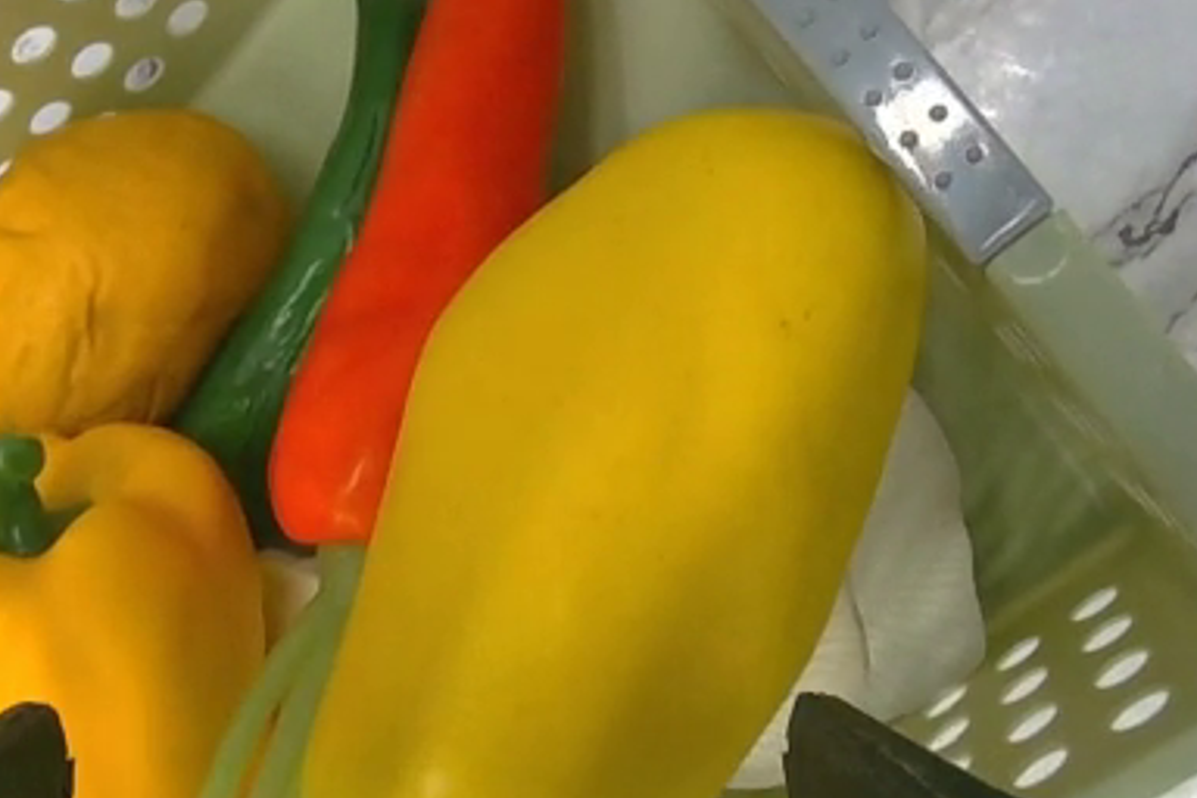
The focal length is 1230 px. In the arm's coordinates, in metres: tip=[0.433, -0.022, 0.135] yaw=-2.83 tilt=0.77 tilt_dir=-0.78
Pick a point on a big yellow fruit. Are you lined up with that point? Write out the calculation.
Big yellow fruit: pixel (621, 503)
Going straight down, the gripper lands at: (436, 723)
Offset right in the picture ~ 0.022 m
Offset up in the picture ~ 0.027 m
Picture right, in the arm's axes = (cos(yaw), sin(yaw)) = (cos(-2.83), sin(-2.83)) = (-0.952, -0.307)
Picture up, in the arm's axes = (-sin(yaw), cos(yaw)) = (0.307, -0.952)
Move = offset right * picture right + offset up * picture up = 0.022 * (-0.952, -0.307) + 0.027 * (0.307, -0.952) = (-0.013, -0.032) m
Target = tip + move = (0.433, -0.022) + (-0.013, -0.032) = (0.420, -0.054) m
Length of the move = sqrt((-0.013)**2 + (-0.032)**2) = 0.035 m
Lined up (within 0.02 m)? 0.035 >= 0.02, so no
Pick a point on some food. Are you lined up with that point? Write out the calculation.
Food: pixel (45, 628)
Going straight down, the gripper lands at: (436, 723)
Offset right in the picture ~ -0.066 m
Offset up in the picture ~ 0.004 m
Picture right, in the arm's axes = (cos(yaw), sin(yaw)) = (cos(-2.83), sin(-2.83)) = (-0.952, -0.307)
Picture up, in the arm's axes = (-sin(yaw), cos(yaw)) = (0.307, -0.952)
Move = offset right * picture right + offset up * picture up = -0.066 * (-0.952, -0.307) + 0.004 * (0.307, -0.952) = (0.064, 0.016) m
Target = tip + move = (0.433, -0.022) + (0.064, 0.016) = (0.497, -0.006) m
Length of the move = sqrt(0.064**2 + 0.016**2) = 0.066 m
Lined up (within 0.02 m)? 0.066 >= 0.02, so no
